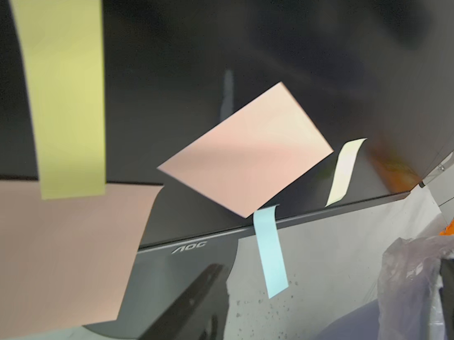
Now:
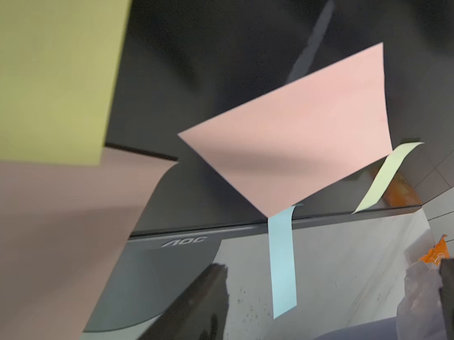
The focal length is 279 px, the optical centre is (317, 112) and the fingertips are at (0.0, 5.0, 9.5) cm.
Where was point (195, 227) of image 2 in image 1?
[196, 234]
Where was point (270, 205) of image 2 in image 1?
[241, 206]
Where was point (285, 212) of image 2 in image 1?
[263, 214]
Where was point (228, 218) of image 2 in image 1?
[222, 224]
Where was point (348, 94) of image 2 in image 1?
[273, 118]
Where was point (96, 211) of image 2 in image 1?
[104, 228]
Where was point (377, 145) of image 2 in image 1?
[314, 150]
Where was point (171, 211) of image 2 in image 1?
[173, 224]
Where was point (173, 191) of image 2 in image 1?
[170, 207]
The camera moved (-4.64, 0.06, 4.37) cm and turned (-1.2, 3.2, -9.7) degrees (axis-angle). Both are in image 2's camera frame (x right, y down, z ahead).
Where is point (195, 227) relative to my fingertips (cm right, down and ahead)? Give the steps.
Same point in image 1: (196, 234)
Lens distortion: small
With the camera's turn undone = (196, 234) rotated by (1.2, -3.2, 9.7) degrees = (159, 207)
Disparity in x = 159 - 195 = -36 px
Pixels from centre = 159 - 317 = -158 px
Depth = (focal length * move right - pixels from centre * move ahead) / disparity = (279 * (-4.64) - (-158) * 4.37) / (-36) = (-1294.56 - (-690.46)) / (-36) = -604.1 / (-36) = 16.8 cm
Right of the camera ~ -7.4 cm
Down from the camera ~ 6.5 cm
From the fingertips = (right, down, depth) - fingertips = (-7.4, 6.5, 16.8) - (0.0, 5.0, 9.5) = (-7.4, 1.5, 7.3) cm
Would the fingertips close on that exact spot? no
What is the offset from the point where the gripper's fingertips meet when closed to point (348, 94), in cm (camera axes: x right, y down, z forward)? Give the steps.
Same point in image 1: (273, 118)
Lens distortion: small
With the camera's turn undone = (273, 118) rotated by (1.2, -3.2, 9.7) degrees = (257, 103)
Disparity in x = 257 - 348 = -91 px
Pixels from centre = 257 - 317 = -60 px
Depth = (focal length * move right - pixels from centre * move ahead) / disparity = (279 * (-4.64) - (-60) * 4.37) / (-91) = (-1294.56 - (-262.2)) / (-91) = -1032.36 / (-91) = 11.3 cm
Right of the camera = (x - centre x) * depth / focal length = (348 - 317) * 11.3 / 279 = 1.3 cm
Down from the camera = (y - centre y) * depth / focal length = (94 - 112) * 11.3 / 279 = -0.7 cm
From the fingertips = (right, down, depth) - fingertips = (1.3, -0.7, 11.3) - (0.0, 5.0, 9.5) = (1.3, -5.7, 1.8) cm
Would the fingertips close on that exact spot? no
